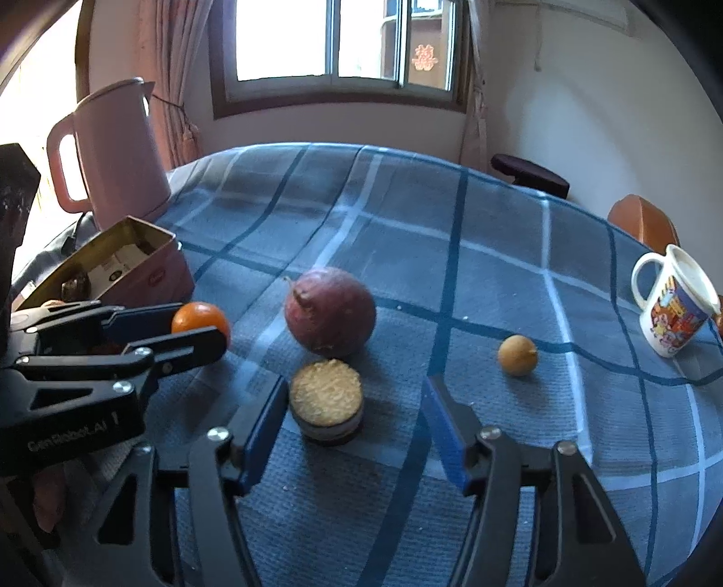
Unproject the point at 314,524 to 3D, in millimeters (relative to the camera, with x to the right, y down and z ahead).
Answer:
(-17, 96, 95)

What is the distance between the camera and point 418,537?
0.296 ft

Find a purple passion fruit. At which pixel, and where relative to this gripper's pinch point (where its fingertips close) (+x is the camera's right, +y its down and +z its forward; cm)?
(330, 312), offset (-1.2, -3.5, 0.5)

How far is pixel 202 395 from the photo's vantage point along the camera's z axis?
137 millimetres

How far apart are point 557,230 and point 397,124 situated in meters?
1.549

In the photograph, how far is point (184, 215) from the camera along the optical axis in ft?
0.973

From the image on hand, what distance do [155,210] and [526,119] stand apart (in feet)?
8.308

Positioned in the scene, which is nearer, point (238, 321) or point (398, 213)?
point (238, 321)

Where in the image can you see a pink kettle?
[122,149]

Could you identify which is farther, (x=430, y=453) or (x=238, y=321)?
(x=238, y=321)

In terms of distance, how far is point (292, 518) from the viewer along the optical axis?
3.79 inches

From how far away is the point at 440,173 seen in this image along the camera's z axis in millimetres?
277

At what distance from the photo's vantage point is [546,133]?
146.9 cm

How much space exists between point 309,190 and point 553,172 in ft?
7.188

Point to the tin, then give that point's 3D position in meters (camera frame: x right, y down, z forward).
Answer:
[158,276], at (-0.145, -0.025, 0.169)

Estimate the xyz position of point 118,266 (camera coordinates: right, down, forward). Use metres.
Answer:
(-0.258, -0.047, 0.221)

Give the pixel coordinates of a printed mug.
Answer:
[673, 303]

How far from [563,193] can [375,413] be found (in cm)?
202.3

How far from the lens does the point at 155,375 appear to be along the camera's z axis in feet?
0.294

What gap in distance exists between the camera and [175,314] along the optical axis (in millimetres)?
145

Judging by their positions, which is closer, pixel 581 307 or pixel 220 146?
pixel 581 307

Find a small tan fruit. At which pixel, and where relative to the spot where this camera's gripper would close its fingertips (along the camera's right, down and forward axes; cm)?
[518,355], offset (9.8, -0.9, 1.4)
